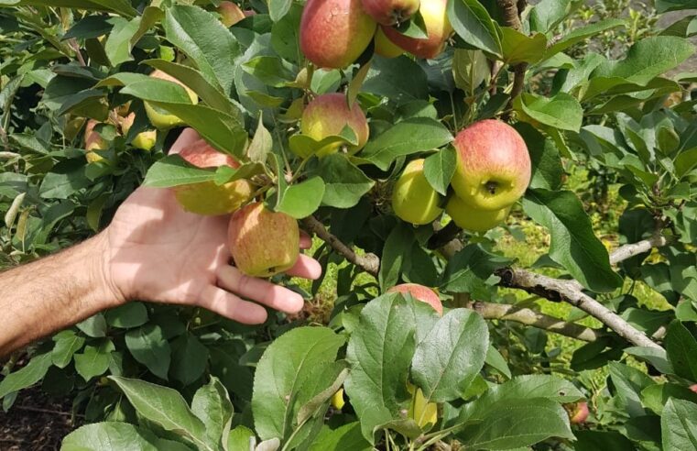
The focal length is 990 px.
Input: Which is at less depth: the green leaf @ 517,424 or the spot at pixel 614,351?
A) the spot at pixel 614,351
B) the green leaf @ 517,424
Output: B
Input: Give the depth of the ripe apple @ 491,165 relative to the camera.
A) 806mm
B) 467mm
C) 271mm
Output: A
Input: what depth is the spot at pixel 488,187 at
A) 850mm
B) 1537mm
C) 2779mm
D) 5023mm
Output: A
